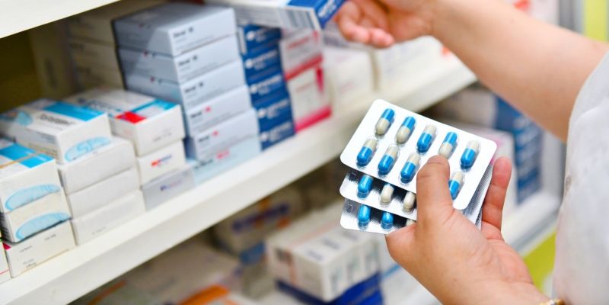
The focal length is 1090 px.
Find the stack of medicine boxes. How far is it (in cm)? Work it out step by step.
Position in the image: (266, 82)
Opposite edges: (254, 26), (278, 142)
Span in the image = sqrt((278 - 254)^2 + (142 - 26)^2) = 118 px
Real span ≈ 12.0 cm
Depth = focal length * real span / span in the image = 1090 * 12.0 / 118 = 110.8 cm
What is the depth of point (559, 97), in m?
1.061
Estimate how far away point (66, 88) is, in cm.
119.3
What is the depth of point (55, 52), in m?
1.174
